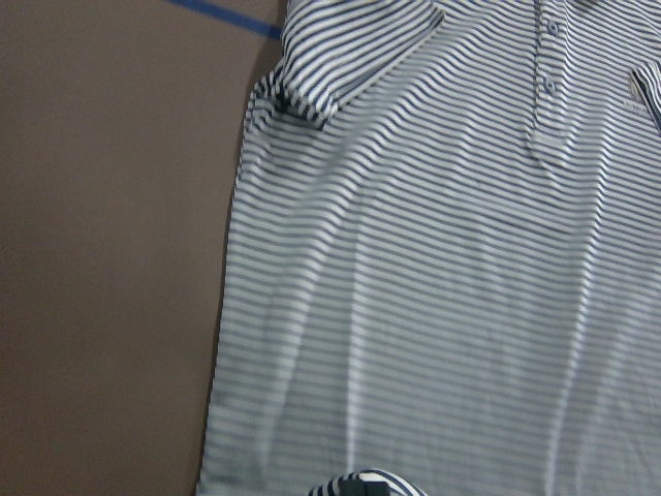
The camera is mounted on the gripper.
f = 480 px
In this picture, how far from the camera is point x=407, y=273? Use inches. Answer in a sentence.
From the lens, point x=407, y=273 is about 12.6 inches away.
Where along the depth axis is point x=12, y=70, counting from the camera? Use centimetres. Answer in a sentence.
The distance from the camera to point x=12, y=70 is 28.0 centimetres.
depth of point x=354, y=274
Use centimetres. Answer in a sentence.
Along the camera's viewing axis, point x=354, y=274 is 30.6 centimetres out.
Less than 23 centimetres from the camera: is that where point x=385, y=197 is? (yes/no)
no
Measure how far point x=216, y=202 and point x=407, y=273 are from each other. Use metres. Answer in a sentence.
distance from point x=216, y=202 to point x=407, y=273 is roughly 0.131 metres
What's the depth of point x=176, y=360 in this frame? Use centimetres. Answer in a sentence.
Point x=176, y=360 lies at roughly 26.9 centimetres from the camera.
